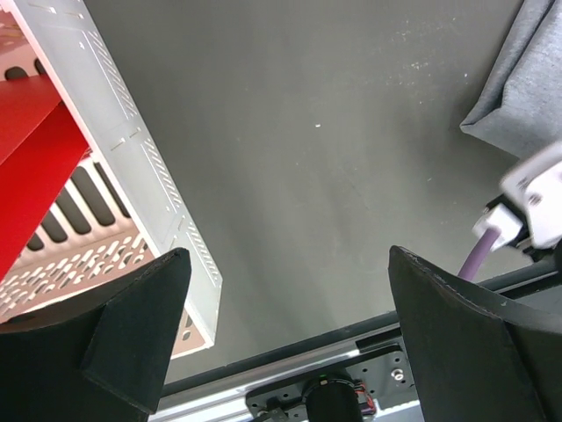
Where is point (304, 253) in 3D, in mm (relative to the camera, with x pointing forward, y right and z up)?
(343, 19, -42)

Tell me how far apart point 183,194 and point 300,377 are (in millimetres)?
263

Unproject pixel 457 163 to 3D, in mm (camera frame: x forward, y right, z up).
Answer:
(318, 160, 44)

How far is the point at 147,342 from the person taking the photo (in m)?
0.105

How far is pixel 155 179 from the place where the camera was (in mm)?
262

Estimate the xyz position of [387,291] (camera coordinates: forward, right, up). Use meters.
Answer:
(0.374, 0.112, -0.087)

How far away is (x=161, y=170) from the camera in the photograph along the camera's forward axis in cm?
28.1

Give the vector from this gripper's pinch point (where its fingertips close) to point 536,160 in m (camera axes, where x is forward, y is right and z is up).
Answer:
(0.044, 0.142, 0.048)

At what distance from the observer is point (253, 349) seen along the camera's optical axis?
390 mm

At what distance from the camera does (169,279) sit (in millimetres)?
124

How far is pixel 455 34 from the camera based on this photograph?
270 millimetres

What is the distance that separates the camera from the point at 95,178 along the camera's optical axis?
11.33 inches

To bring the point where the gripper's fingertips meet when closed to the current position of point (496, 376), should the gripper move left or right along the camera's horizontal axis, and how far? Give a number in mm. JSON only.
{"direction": "right", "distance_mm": 43}

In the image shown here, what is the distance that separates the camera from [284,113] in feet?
0.934

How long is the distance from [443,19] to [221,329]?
1.165 feet

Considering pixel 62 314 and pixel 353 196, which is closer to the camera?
pixel 62 314

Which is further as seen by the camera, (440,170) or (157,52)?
(440,170)

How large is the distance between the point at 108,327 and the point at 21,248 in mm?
85

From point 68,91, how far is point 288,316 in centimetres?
29.0

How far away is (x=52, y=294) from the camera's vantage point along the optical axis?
24.8 cm

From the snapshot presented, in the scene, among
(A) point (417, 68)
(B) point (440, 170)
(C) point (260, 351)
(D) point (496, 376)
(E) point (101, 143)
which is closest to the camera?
(D) point (496, 376)

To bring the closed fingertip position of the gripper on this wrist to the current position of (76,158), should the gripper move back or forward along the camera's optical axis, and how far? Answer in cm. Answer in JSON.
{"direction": "forward", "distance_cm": 3.8}

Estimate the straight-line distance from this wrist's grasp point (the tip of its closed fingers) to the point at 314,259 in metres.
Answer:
0.202

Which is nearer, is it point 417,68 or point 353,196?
point 417,68

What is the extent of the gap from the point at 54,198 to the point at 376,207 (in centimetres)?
25.9

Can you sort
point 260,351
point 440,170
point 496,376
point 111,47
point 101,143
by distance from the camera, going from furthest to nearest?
point 260,351, point 440,170, point 111,47, point 101,143, point 496,376

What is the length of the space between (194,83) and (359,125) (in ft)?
0.459
